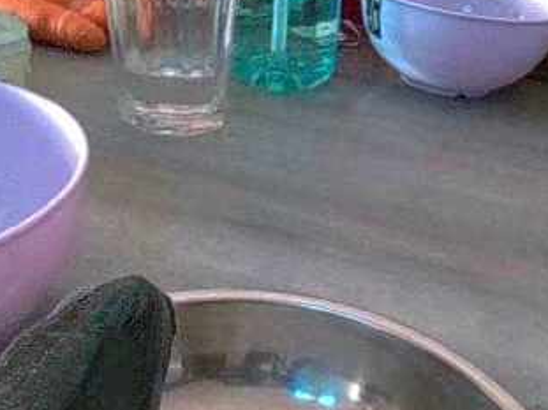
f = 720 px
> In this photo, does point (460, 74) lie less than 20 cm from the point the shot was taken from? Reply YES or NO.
NO
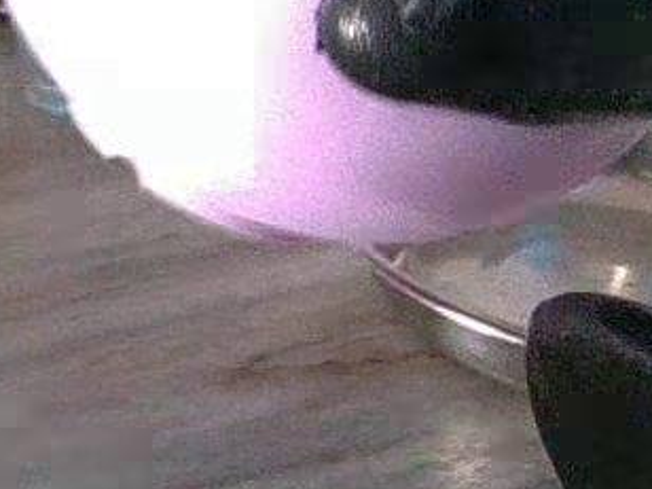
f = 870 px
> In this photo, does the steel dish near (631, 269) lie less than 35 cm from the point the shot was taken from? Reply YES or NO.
YES
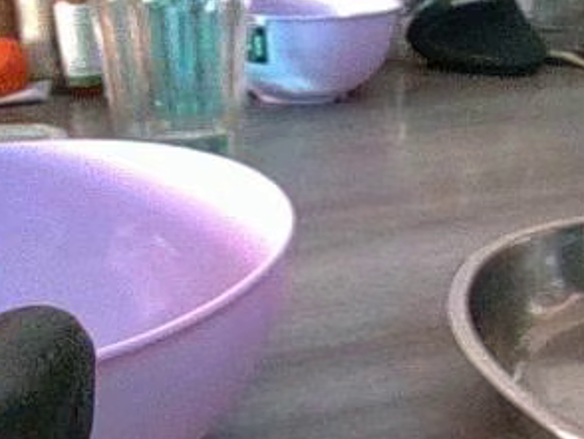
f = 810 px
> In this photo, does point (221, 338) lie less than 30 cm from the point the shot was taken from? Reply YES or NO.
YES
